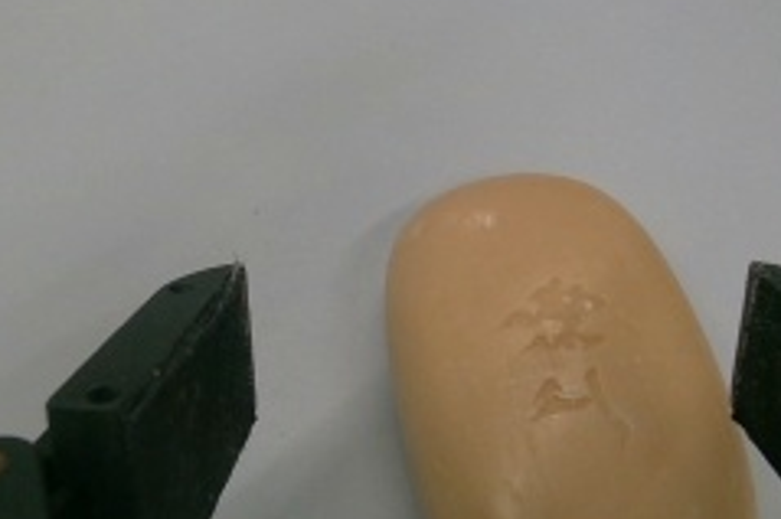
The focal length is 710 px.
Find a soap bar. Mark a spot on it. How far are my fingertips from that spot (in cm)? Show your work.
Where the fingertips would meet: pixel (479, 315), depth ≈ 11.4 cm
Soap bar: pixel (573, 445), depth ≈ 11.2 cm
Ahead = object depth - fingertip depth = 11.2 - 11.4 = -0.2 cm
Right of the fingertips ≈ 1.5 cm
Down from the fingertips ≈ 2.1 cm
Straight-line distance = √(ahead² + right² + down²) = √((-0.2)² + 1.5² + 2.1²) = 2.6 cm
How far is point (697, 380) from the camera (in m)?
0.120
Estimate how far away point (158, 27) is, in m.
0.189
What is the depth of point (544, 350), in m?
0.121
